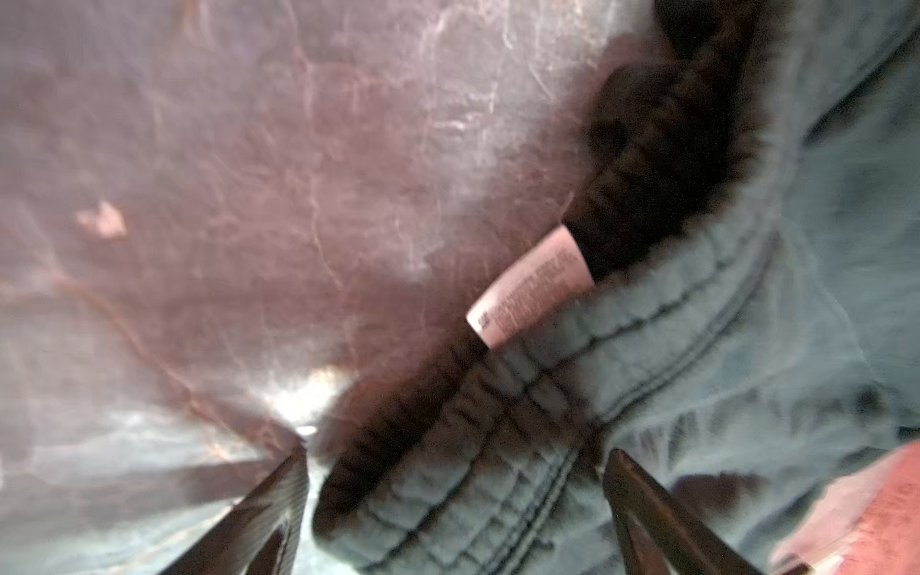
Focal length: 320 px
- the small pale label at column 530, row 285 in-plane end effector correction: 1 inch right, 2 inches up
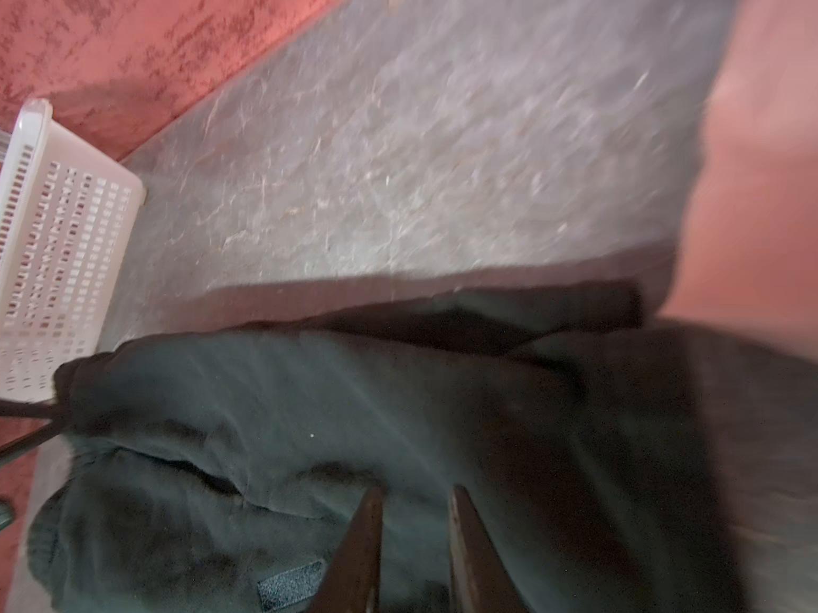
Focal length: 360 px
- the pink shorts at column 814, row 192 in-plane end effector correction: 4 inches right, 3 inches up
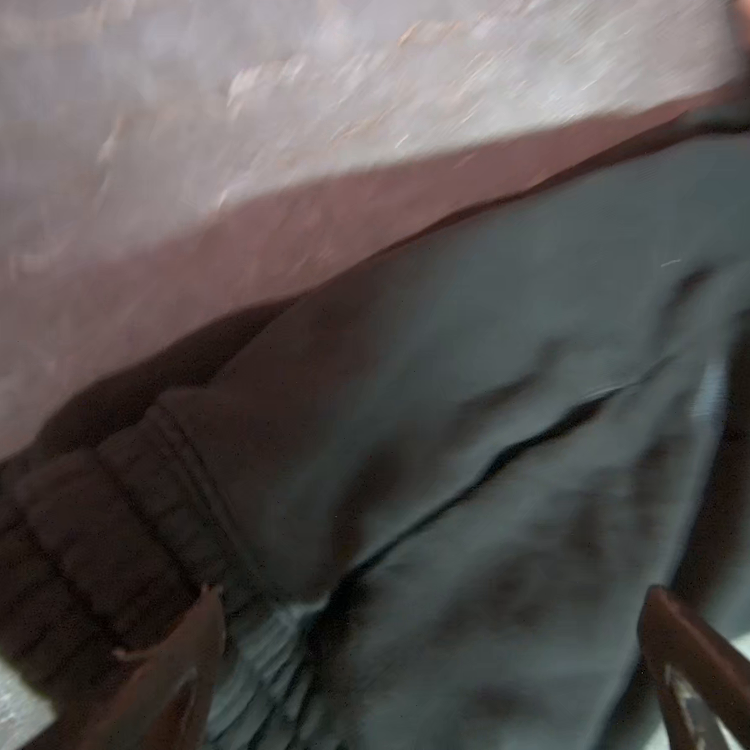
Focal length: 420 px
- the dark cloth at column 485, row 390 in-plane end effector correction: 1 inch right, 0 inches up
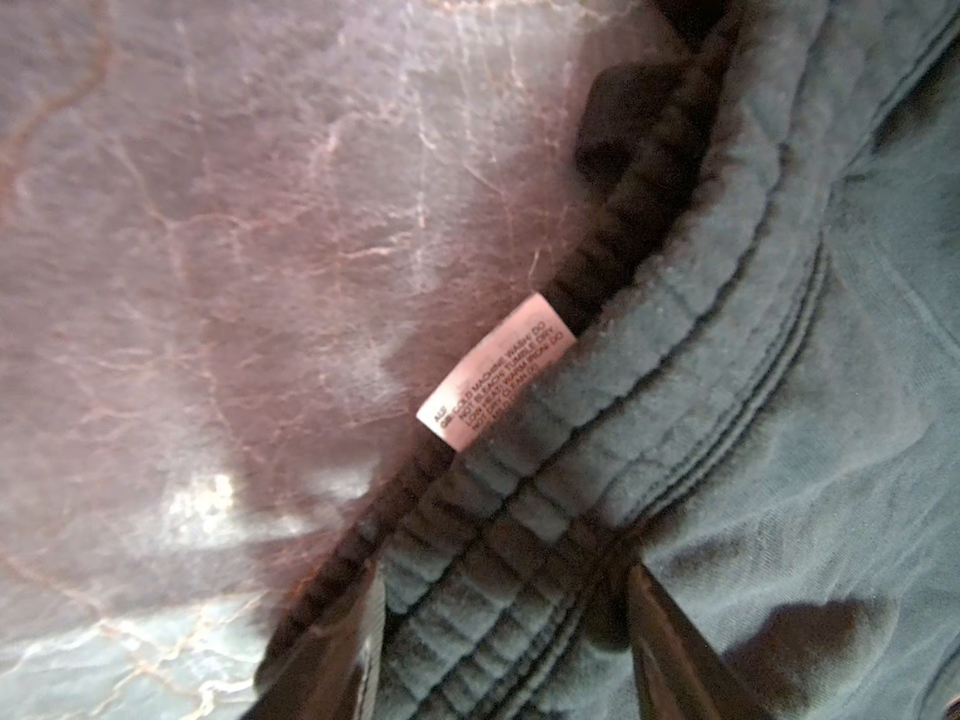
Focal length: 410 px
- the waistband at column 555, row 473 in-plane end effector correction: 0 inches right, 1 inch up
